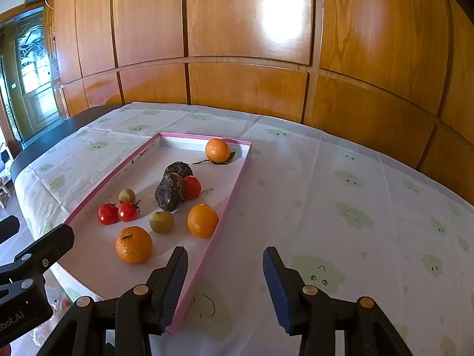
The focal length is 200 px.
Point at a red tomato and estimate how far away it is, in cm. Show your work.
Location: (193, 188)
Edges: (191, 175), (193, 199)
Apparent span = sqrt((193 - 191)^2 + (199 - 175)^2) = 24 px
Actual span ≈ 3.0 cm
Distance from the camera = focal length * actual span / apparent span = 200 * 3.0 / 24 = 25.0 cm
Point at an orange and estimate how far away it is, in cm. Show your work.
Location: (202, 218)
Edges: (195, 236), (208, 205)
Apparent span = sqrt((208 - 195)^2 + (236 - 205)^2) = 34 px
Actual span ≈ 3.5 cm
Distance from the camera = focal length * actual span / apparent span = 200 * 3.5 / 34 = 20.6 cm
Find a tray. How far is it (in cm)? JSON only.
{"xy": [92, 262], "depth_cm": 19.0}
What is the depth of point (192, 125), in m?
0.45
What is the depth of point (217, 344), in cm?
14.0
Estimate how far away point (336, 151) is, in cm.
38.3
